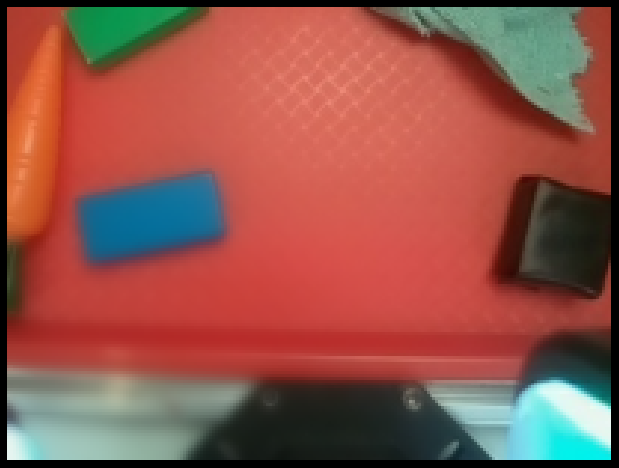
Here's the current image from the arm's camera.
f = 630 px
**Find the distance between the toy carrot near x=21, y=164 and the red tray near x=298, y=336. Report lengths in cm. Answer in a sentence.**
It comes to 13.5 cm.

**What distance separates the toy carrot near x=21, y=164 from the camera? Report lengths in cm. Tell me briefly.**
25.2 cm.

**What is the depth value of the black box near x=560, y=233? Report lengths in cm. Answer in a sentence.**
The depth is 26.4 cm.

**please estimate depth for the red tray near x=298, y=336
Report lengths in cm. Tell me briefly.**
Somewhere near 26.8 cm.

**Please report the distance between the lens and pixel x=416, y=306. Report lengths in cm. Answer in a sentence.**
That's 27.4 cm.

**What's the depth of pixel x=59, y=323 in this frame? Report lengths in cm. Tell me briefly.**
Roughly 27.0 cm.

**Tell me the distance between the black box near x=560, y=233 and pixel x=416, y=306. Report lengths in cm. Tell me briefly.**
Best guess: 6.7 cm.

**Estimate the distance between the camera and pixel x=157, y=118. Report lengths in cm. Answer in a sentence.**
Pixel x=157, y=118 sits about 27.0 cm away.

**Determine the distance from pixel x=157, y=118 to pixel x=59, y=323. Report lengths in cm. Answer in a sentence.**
I'd say 9.8 cm.

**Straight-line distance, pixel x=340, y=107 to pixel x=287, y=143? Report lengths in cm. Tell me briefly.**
2.8 cm

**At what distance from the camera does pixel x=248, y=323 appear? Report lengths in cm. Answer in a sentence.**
Pixel x=248, y=323 sits about 27.2 cm away.

